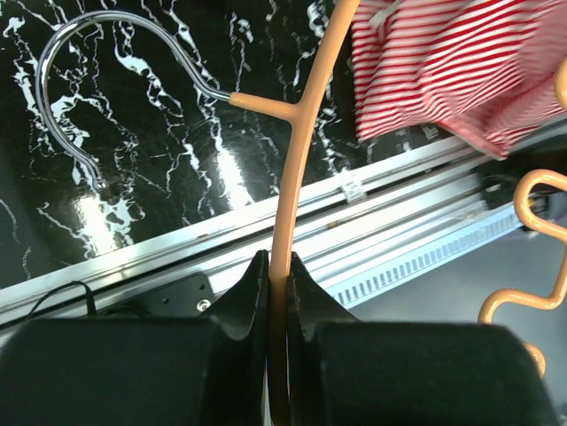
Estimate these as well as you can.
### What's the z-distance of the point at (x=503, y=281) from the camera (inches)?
21.4

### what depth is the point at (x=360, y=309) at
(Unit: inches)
18.1

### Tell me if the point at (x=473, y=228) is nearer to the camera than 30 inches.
yes

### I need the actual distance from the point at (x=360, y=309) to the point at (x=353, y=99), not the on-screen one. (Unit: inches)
10.7

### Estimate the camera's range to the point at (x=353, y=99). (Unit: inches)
17.0

